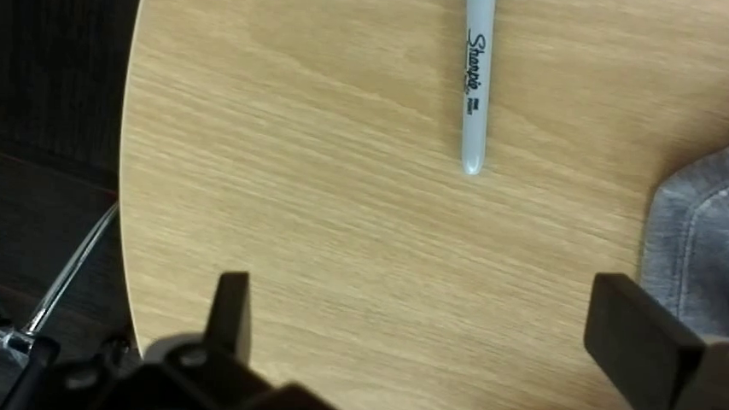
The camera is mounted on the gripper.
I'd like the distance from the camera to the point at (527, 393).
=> 36 cm
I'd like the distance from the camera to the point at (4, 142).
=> 120 cm
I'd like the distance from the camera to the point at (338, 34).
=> 31 cm
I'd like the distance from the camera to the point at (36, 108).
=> 116 cm
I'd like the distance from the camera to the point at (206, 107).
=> 33 cm
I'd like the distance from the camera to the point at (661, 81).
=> 30 cm
